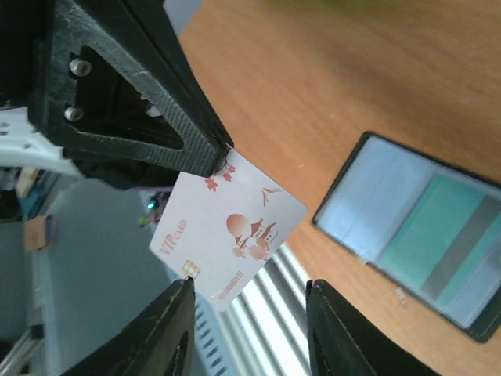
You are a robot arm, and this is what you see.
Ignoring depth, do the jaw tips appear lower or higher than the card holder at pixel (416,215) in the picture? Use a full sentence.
In the picture, the jaw tips appear lower than the card holder at pixel (416,215).

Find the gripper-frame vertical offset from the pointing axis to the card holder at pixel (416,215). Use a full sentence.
The TCP, moving up or down in the gripper's frame to center on the card holder at pixel (416,215), needs to go 54 millimeters down.

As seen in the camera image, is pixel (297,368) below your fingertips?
Yes.

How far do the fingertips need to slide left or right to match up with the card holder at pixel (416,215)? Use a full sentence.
Relative to the jaws, the side-to-side position of the card holder is 131 millimeters to the right.

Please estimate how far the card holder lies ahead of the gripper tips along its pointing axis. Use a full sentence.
Depth-wise, along the approach, the card holder lies in front of the fingers by 137 millimeters.

